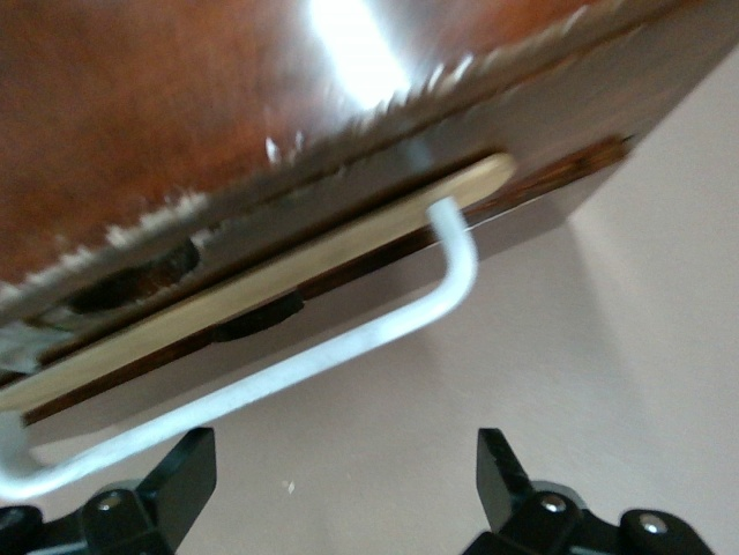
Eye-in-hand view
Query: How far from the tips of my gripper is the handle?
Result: 10 cm
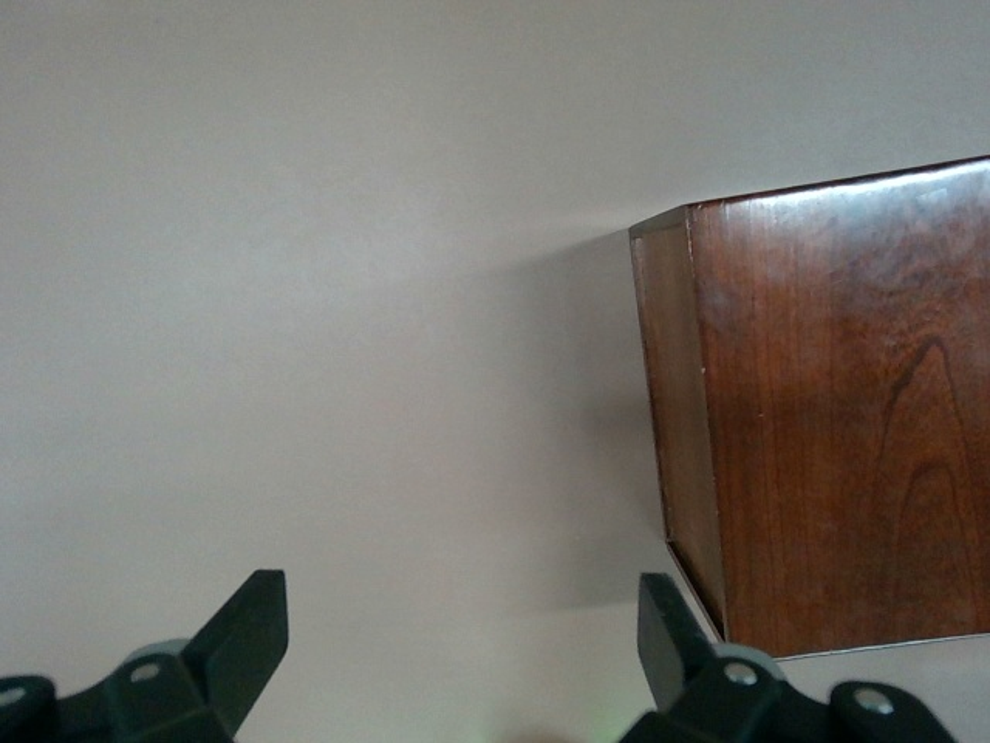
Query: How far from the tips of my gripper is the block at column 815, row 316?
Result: 35 cm
